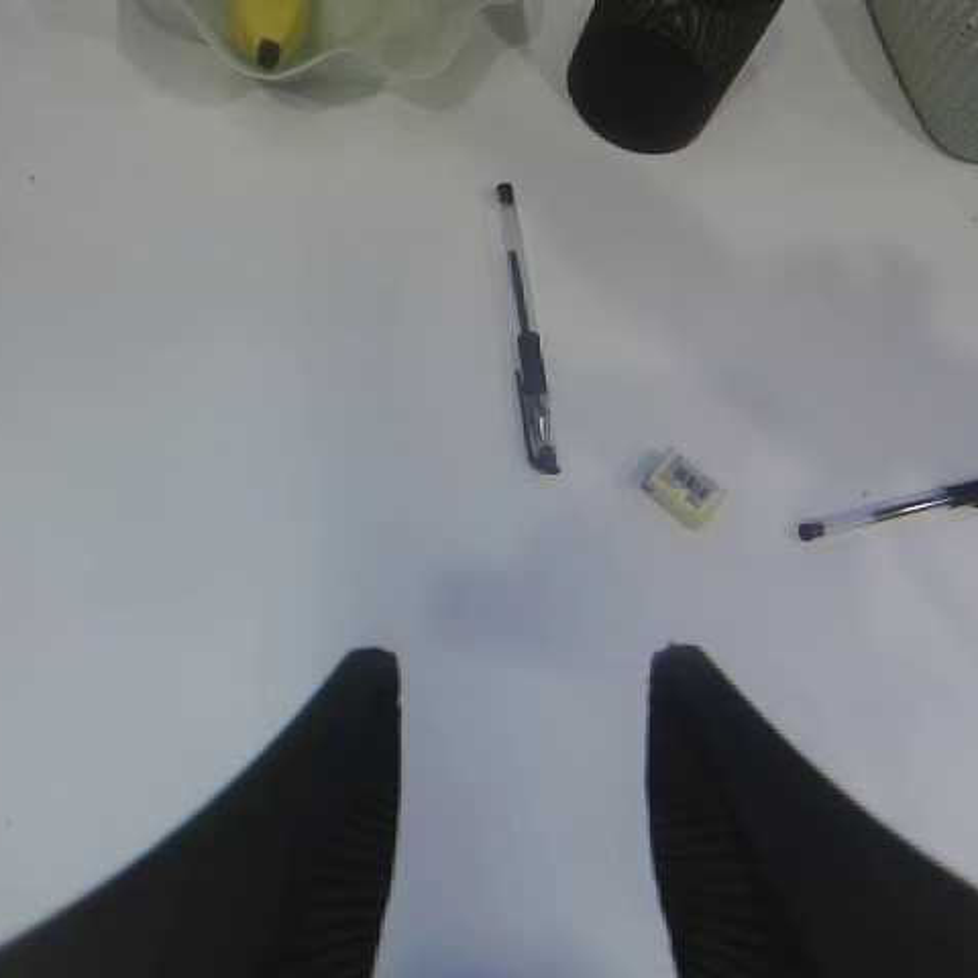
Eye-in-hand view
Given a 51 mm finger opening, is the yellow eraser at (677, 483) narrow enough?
Yep.

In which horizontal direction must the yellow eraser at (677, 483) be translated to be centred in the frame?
Left.

